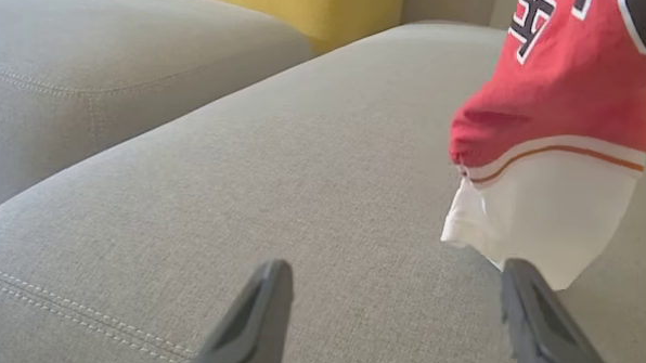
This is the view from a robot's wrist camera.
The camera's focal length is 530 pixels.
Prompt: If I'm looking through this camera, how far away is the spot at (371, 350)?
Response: 30.4 cm

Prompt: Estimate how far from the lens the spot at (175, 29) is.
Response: 84.5 cm

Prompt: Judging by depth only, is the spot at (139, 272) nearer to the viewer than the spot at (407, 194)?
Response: yes

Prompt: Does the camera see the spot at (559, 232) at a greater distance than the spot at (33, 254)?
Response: no

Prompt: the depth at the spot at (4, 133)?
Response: 71.4 cm

